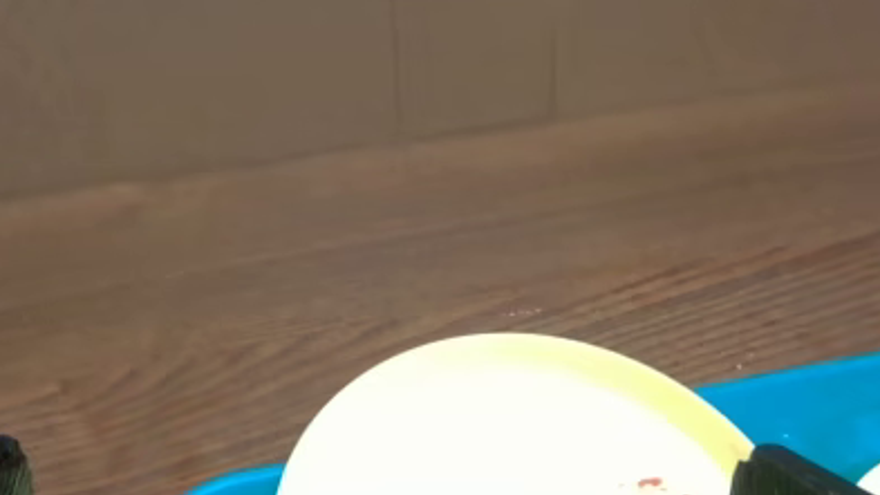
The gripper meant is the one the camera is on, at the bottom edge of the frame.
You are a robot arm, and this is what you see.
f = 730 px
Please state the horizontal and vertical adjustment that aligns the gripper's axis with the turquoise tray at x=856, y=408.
Move the gripper 21.7 cm to the right and 15.2 cm down.
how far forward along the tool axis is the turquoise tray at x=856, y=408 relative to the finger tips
The turquoise tray at x=856, y=408: 18.8 cm.
